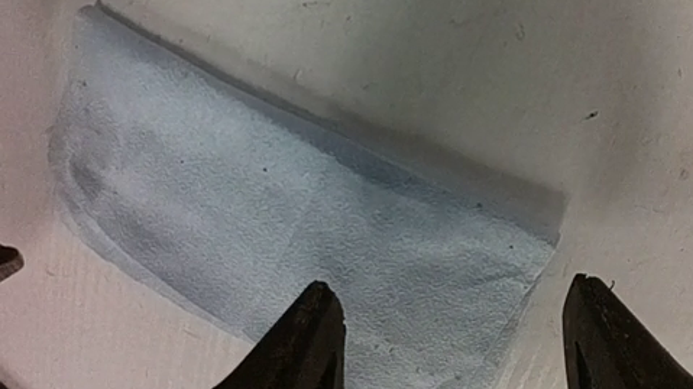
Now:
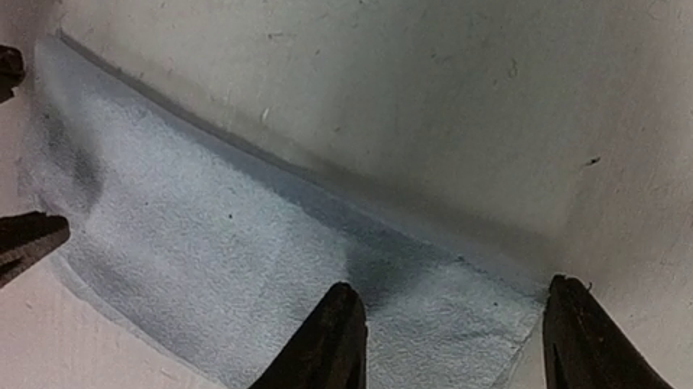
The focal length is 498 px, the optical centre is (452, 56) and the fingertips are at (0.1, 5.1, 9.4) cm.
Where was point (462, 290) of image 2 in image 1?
[479, 237]
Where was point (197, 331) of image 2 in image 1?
[224, 285]
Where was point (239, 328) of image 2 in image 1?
[266, 280]
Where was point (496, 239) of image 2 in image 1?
[509, 185]
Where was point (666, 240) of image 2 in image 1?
[658, 189]
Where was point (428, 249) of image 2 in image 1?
[450, 196]
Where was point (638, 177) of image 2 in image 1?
[631, 130]
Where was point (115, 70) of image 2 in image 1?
[154, 37]
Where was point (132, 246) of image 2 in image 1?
[164, 204]
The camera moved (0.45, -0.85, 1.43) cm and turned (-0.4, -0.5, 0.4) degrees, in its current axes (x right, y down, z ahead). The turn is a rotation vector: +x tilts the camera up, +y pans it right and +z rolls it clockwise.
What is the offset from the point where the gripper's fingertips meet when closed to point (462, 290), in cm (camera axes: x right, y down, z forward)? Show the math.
Match in image 1: (479, 237)
Lens distortion: too large to triangulate
Depth by eye ≈ 9.7 cm
Right of the camera ≈ 0.2 cm
Down from the camera ≈ 5.0 cm
From the fingertips = (right, down, depth) − fingertips = (0.2, 5.0, 9.7) − (0.1, 5.1, 9.4) = (0.1, -0.1, 0.3) cm
If I closed now, would that point be between the fingertips? yes
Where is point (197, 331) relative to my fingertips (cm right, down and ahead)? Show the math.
Match in image 1: (224, 285)
Lens distortion: too large to triangulate
Depth by eye ≈ 10.3 cm
Right of the camera ≈ -6.6 cm
Down from the camera ≈ 7.1 cm
From the fingertips = (right, down, depth) − fingertips = (-6.6, 7.1, 10.3) − (0.1, 5.1, 9.4) = (-6.7, 2.0, 0.9) cm
If I closed now, would that point be between the fingertips? no
